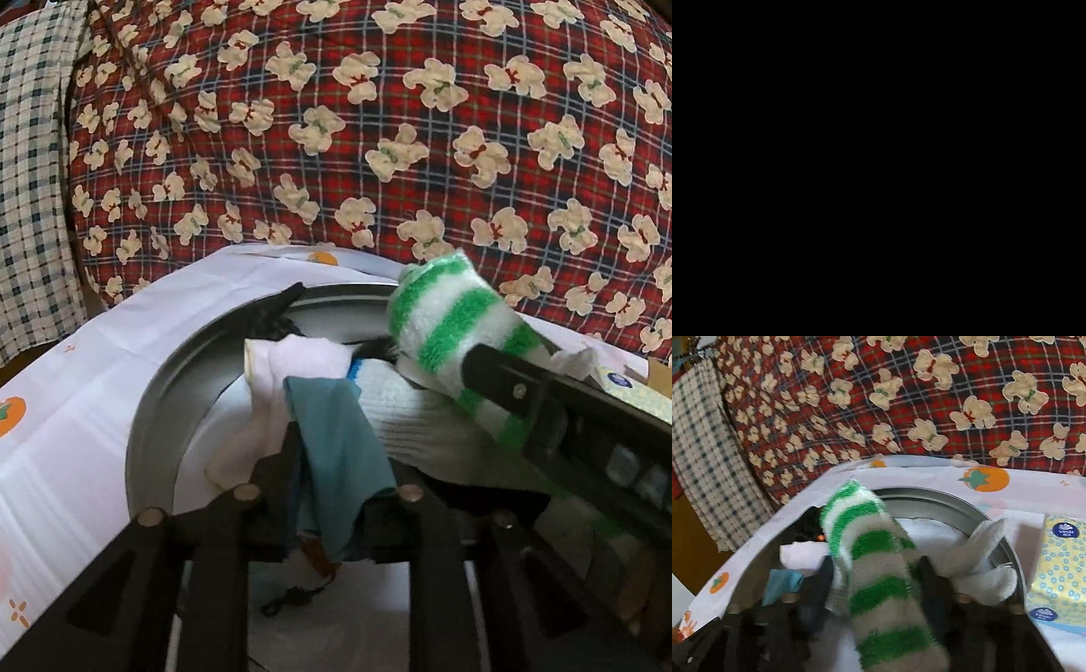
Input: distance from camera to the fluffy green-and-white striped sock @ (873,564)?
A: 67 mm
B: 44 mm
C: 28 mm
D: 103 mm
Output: D
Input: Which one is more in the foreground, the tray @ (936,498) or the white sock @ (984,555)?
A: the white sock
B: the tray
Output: A
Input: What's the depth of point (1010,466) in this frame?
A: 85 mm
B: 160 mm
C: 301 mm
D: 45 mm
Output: C
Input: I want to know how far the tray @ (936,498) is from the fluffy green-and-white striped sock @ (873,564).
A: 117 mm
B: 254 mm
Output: A
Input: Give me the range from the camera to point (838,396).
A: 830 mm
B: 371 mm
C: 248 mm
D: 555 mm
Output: B
